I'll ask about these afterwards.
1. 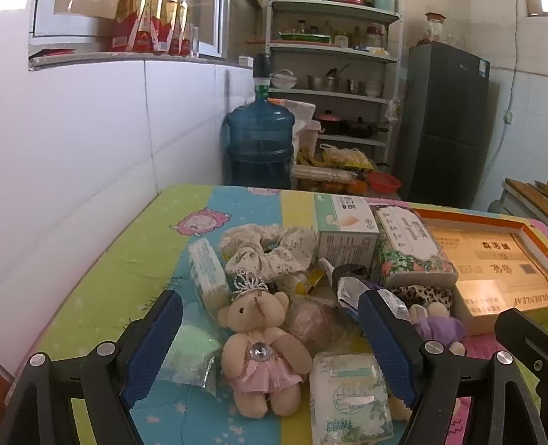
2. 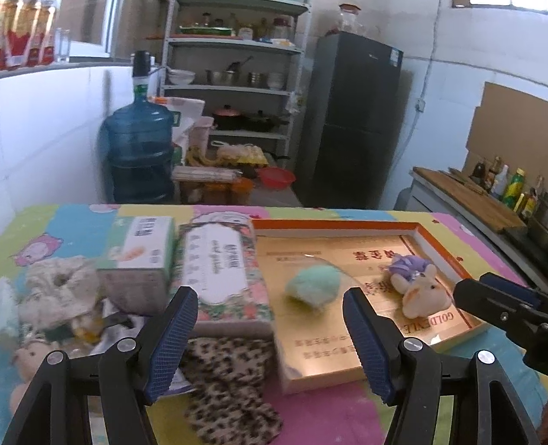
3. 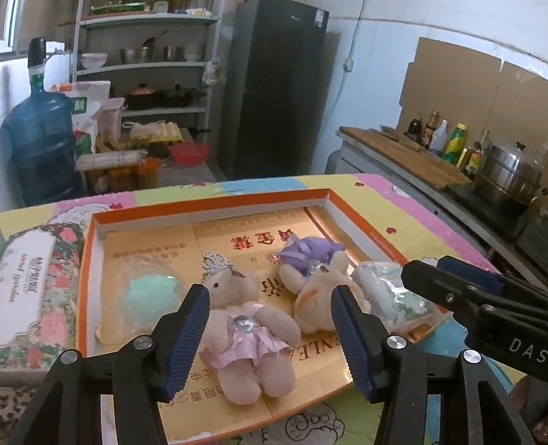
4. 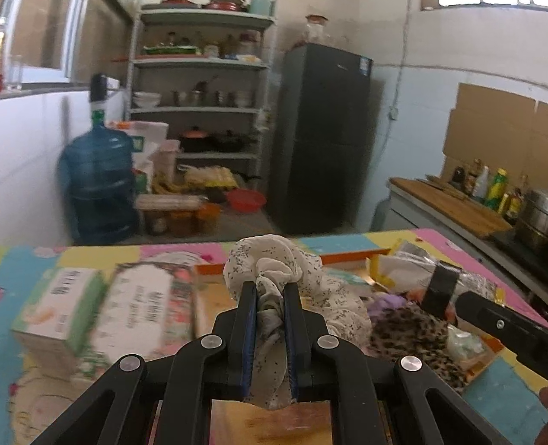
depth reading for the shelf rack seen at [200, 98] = 177.5 cm
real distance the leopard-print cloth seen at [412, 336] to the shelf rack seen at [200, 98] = 199.8 cm
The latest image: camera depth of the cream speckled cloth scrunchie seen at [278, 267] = 12.4 cm
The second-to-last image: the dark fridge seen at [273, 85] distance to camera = 171.3 cm
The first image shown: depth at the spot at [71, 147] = 25.7 cm
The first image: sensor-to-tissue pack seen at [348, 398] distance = 15.1 cm
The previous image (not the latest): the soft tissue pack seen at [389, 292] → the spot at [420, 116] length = 146.6 cm
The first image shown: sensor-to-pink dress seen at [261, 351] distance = 18.3 cm
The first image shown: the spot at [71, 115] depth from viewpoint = 24.4 cm
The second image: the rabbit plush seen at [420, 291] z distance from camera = 26.5 cm
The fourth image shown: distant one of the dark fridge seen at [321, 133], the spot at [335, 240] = the dark fridge seen at [321, 133]
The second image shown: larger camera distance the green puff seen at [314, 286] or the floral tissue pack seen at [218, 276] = the green puff
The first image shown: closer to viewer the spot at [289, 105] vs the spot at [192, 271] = the spot at [192, 271]
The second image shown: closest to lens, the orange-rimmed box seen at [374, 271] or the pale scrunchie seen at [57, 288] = the pale scrunchie
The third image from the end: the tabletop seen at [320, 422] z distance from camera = 16.7 cm
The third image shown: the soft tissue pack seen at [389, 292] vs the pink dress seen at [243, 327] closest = the pink dress
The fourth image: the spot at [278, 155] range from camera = 209.0 cm
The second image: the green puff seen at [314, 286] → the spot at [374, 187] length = 216.8 cm
